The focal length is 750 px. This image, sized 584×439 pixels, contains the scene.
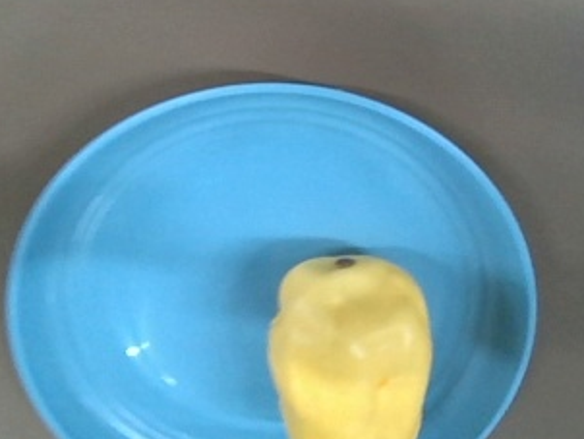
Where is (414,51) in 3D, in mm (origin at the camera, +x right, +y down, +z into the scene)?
(43, -59, 261)

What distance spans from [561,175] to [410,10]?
0.284 ft

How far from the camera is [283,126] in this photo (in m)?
0.264

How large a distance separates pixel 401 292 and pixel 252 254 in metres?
0.060

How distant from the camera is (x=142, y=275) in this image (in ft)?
0.955

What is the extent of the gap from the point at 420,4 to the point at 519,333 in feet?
0.426

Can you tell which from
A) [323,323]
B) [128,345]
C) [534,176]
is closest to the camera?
[323,323]

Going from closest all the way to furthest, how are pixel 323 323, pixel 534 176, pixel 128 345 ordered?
pixel 323 323 < pixel 534 176 < pixel 128 345

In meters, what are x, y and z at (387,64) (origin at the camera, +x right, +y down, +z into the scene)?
(0.034, -0.055, 0.263)

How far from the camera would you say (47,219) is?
0.266 metres

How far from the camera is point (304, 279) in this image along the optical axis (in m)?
0.264

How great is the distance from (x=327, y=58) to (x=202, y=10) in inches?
1.83

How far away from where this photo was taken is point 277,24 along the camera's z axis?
0.256 metres

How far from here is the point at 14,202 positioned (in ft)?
0.929

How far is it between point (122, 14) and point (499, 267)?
6.53 inches

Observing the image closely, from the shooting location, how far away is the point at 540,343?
314mm

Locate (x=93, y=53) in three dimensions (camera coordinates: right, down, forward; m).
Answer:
(-0.069, -0.058, 0.260)

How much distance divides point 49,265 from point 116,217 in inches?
1.24

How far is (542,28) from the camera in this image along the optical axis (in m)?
0.258

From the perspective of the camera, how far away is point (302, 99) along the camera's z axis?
25.6 cm

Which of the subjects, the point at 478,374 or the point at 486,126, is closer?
the point at 486,126

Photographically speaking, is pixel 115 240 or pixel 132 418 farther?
pixel 132 418

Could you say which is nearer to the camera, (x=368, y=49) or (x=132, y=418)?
(x=368, y=49)
